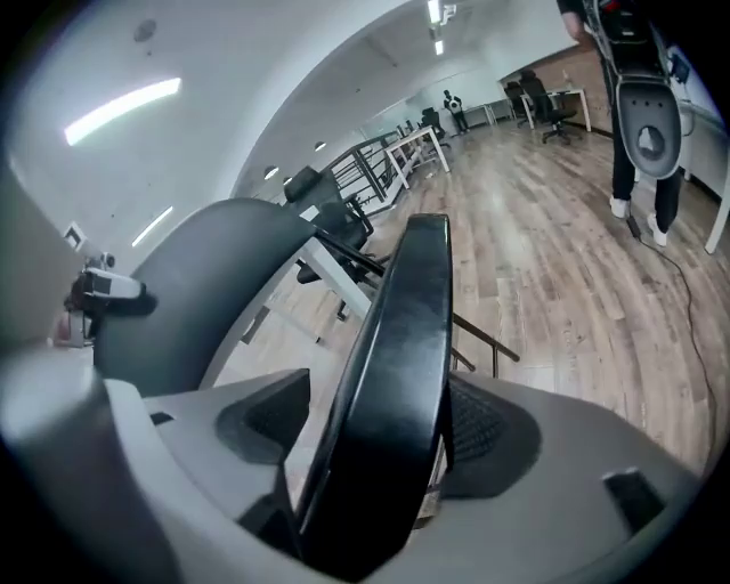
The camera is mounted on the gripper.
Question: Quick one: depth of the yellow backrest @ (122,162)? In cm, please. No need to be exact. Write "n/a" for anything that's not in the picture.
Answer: n/a

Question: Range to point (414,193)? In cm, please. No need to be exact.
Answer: ~238 centimeters

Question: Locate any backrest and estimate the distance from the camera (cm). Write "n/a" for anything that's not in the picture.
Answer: (205,285), 22 centimeters

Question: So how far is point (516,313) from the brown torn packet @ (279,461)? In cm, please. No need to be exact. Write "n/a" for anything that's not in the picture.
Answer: n/a

